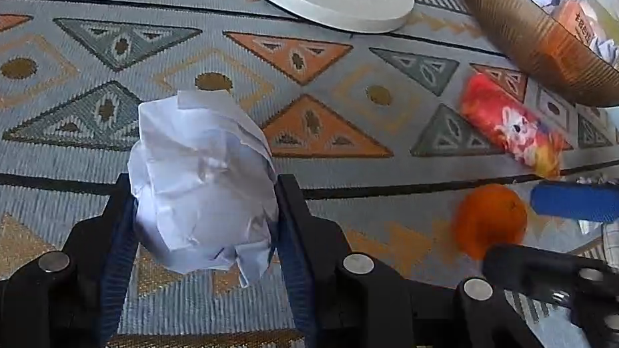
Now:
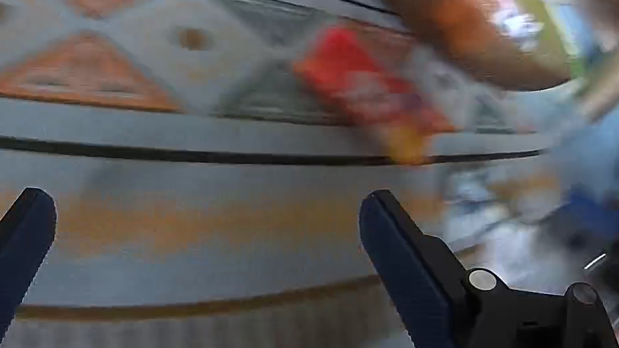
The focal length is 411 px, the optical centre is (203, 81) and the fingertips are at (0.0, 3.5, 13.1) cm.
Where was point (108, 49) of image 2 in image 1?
[322, 109]
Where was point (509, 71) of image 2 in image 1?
[605, 90]
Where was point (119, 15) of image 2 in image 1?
[320, 80]
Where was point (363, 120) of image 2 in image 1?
[516, 146]
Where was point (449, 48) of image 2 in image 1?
[558, 78]
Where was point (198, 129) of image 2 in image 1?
[406, 168]
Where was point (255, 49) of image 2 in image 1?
[426, 99]
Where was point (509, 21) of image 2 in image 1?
[601, 47]
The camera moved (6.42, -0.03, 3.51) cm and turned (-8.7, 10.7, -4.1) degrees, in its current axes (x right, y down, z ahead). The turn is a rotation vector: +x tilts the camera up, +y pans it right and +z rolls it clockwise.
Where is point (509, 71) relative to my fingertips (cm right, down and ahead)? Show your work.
Same point in image 1: (605, 90)
Lens distortion: too large to triangulate
Estimated depth ≈ 23.3 cm
Right of the camera ≈ 21.8 cm
Down from the camera ≈ -0.7 cm
Offset = (right, down, depth) - fingertips = (21.8, -0.7, 23.3) - (0.0, 3.5, 13.1) = (21.8, -4.2, 10.2) cm
Between the fingers? no
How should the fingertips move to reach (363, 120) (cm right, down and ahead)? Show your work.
Same point in image 1: (516, 146)
Lens distortion: too large to triangulate
Estimated depth ≈ 20.3 cm
Right of the camera ≈ 8.4 cm
Down from the camera ≈ 2.1 cm
Offset = (right, down, depth) - fingertips = (8.4, 2.1, 20.3) - (0.0, 3.5, 13.1) = (8.4, -1.4, 7.2) cm
Between the fingers? no
